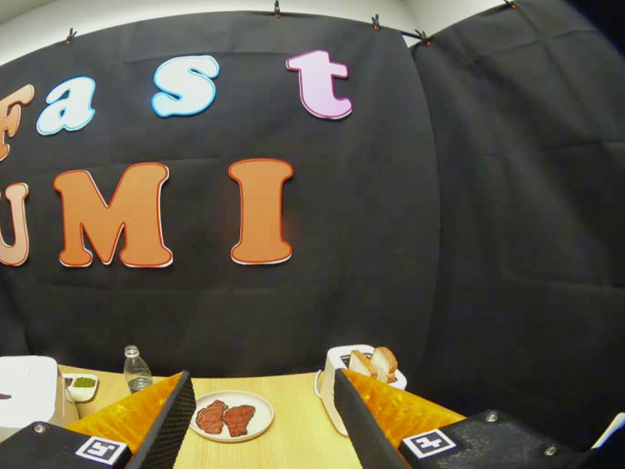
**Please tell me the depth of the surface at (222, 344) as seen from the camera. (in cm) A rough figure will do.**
Around 77 cm.

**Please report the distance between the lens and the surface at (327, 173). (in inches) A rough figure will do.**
Close to 31 in.

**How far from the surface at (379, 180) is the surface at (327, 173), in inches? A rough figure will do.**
My estimate is 6 in.

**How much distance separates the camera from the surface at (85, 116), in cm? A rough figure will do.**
About 60 cm from the camera.

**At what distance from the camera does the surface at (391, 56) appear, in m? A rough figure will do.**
Looks like 0.83 m.

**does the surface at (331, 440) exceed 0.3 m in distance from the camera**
Yes

